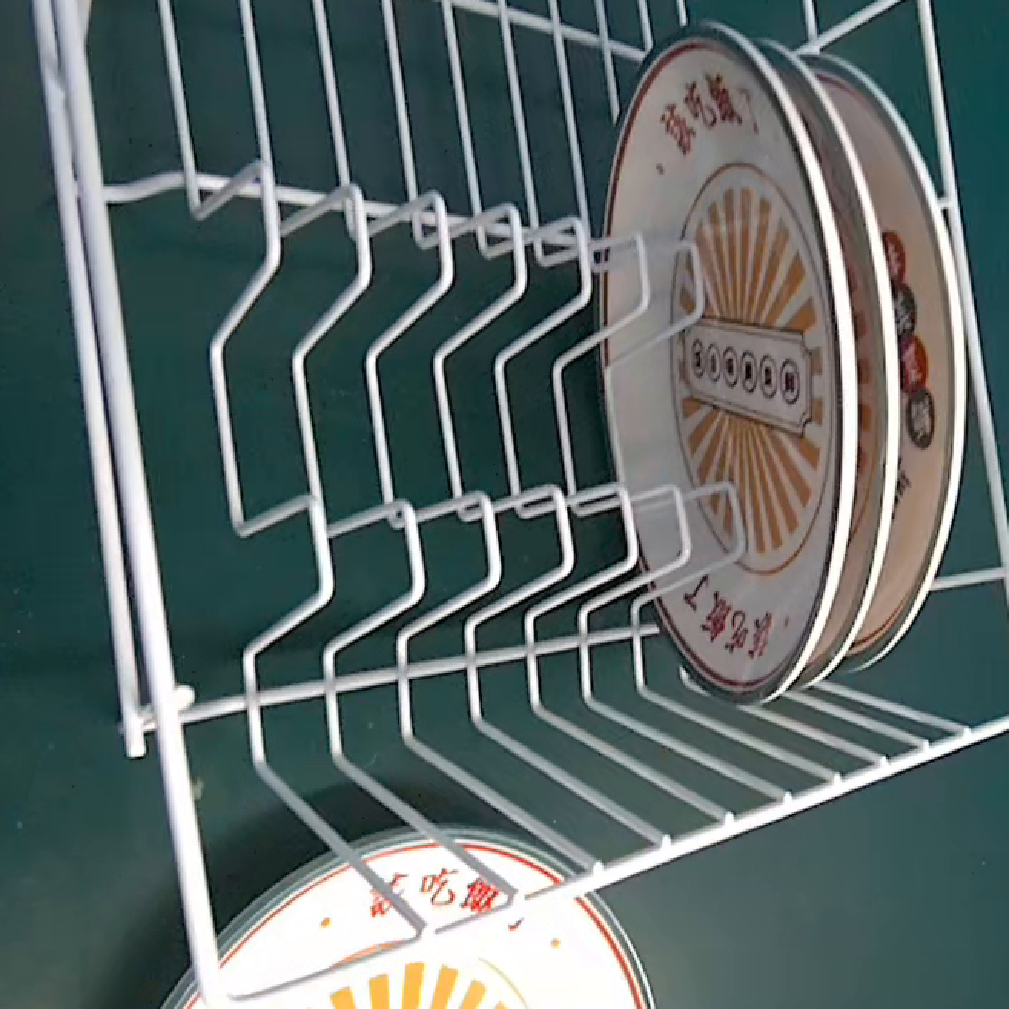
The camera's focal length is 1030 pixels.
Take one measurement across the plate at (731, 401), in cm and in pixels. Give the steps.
Actual size ≈ 19.2 cm
Opposite edges: (731, 31), (731, 696)
Size in pixels = 696 - 31 = 665 px
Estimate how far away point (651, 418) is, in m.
0.401
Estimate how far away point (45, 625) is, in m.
0.287
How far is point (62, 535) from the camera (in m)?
0.291
